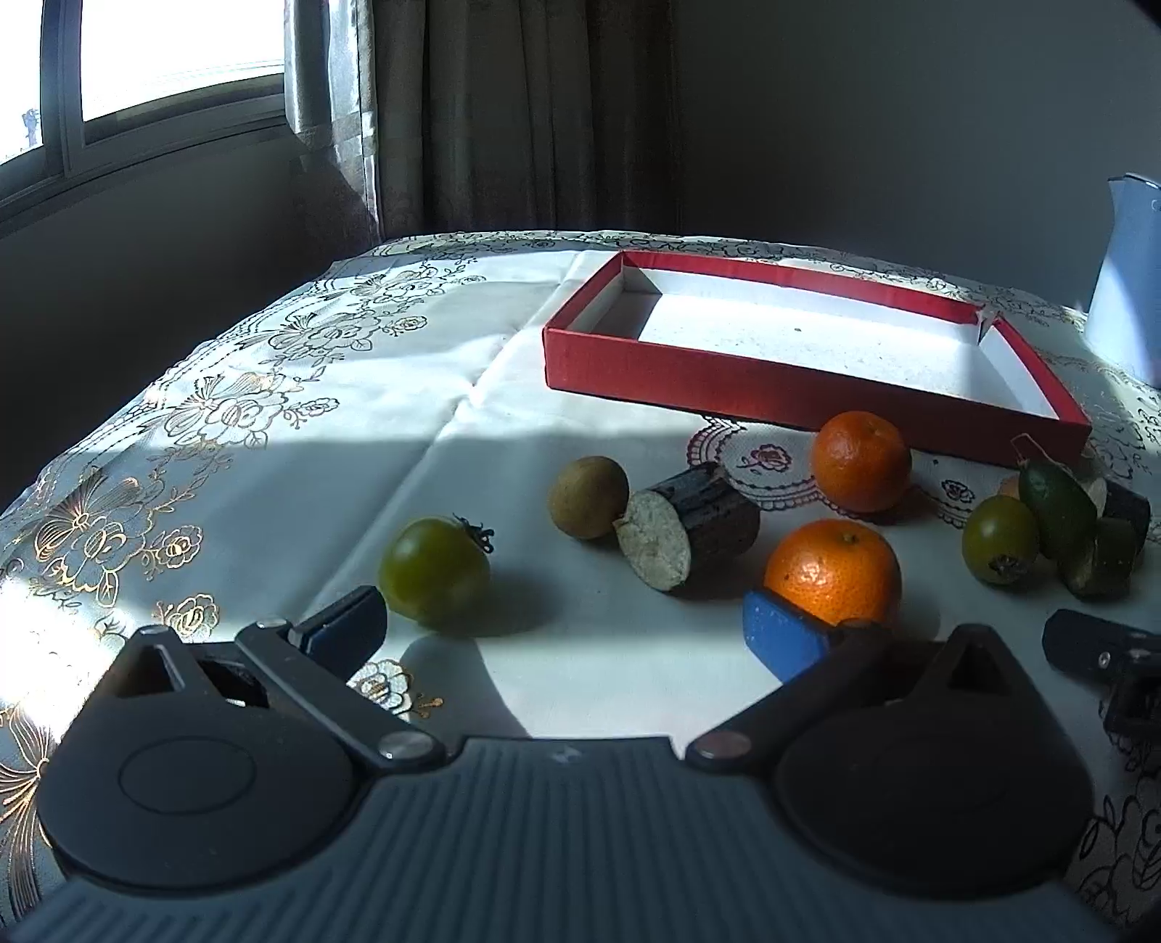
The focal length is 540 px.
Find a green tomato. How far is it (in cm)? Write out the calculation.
Pixel: (433, 571)
Edge pixels: (386, 548), (484, 590)
Apparent span = √((484 − 386)² + (590 − 548)²) = 107 px
Physical span ≈ 3.3 cm
Depth = focal length × physical span ÷ apparent span = 540 × 3.3 ÷ 107 = 16.7 cm
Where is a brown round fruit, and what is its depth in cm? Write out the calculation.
Pixel: (590, 489)
Edge pixels: (568, 534), (610, 458)
Apparent span = √((610 − 568)² + (534 − 458)²) = 87 px
Physical span ≈ 3.0 cm
Depth = focal length × physical span ÷ apparent span = 540 × 3.0 ÷ 87 = 18.6 cm
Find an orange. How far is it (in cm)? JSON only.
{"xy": [832, 568], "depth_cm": 13.7}
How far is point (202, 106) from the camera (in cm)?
53.0
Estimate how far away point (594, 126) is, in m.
0.98
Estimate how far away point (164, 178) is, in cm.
53.3
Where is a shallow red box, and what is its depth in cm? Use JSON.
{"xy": [739, 339], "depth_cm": 33.3}
